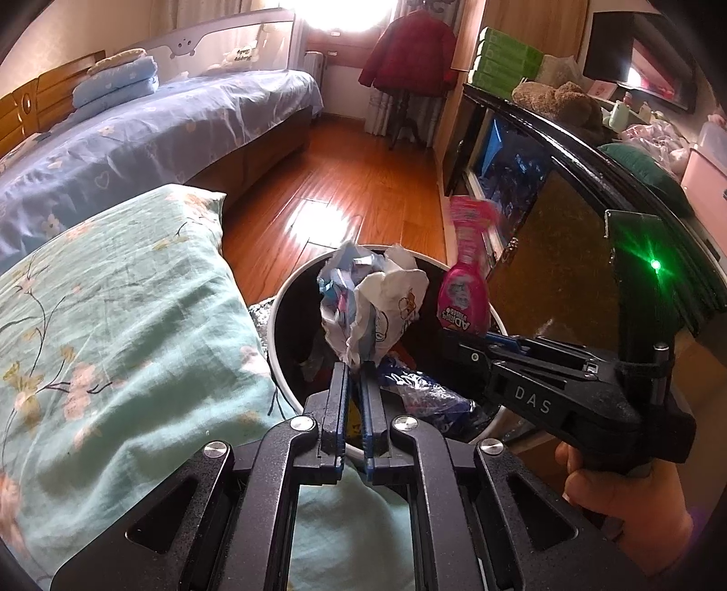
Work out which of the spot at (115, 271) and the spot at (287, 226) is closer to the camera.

spot at (115, 271)

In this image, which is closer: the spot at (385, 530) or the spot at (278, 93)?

spot at (385, 530)

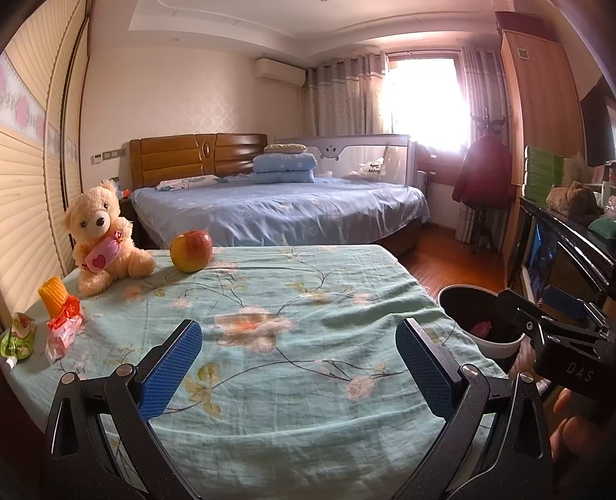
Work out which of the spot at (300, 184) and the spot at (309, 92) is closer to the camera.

spot at (300, 184)

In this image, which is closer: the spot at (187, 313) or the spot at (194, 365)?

spot at (194, 365)

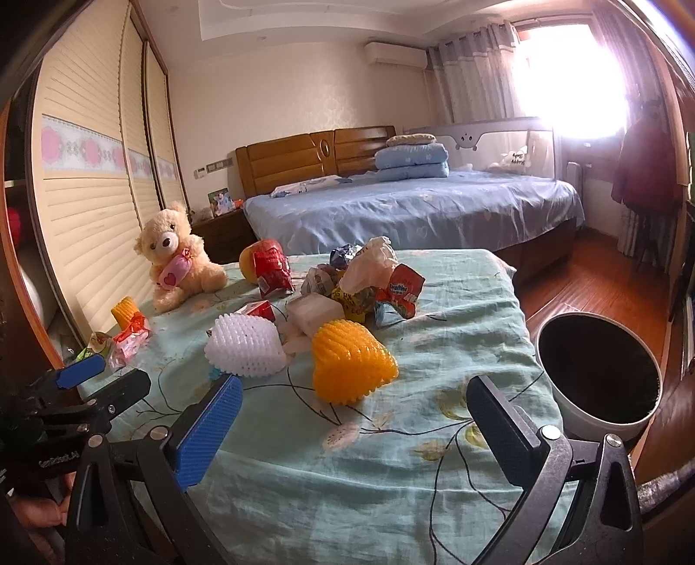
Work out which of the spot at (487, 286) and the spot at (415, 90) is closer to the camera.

spot at (487, 286)

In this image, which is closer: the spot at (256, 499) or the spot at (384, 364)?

spot at (256, 499)

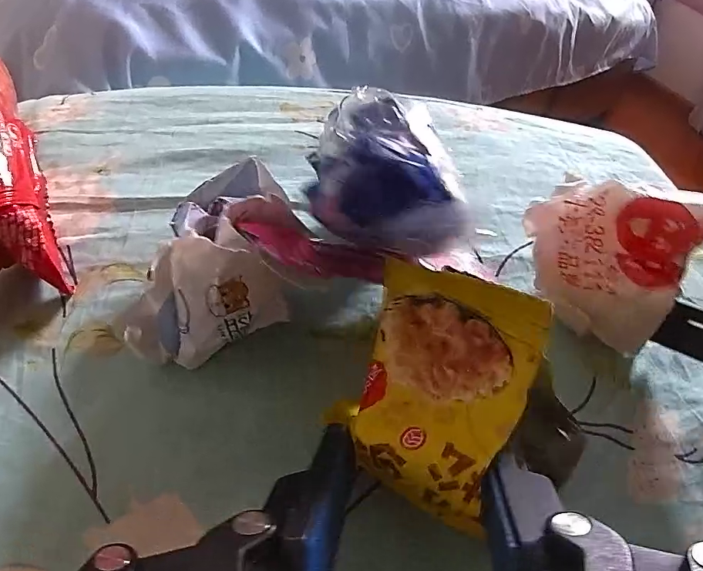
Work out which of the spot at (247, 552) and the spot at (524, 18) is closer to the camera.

spot at (247, 552)

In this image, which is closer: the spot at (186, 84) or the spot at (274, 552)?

spot at (274, 552)

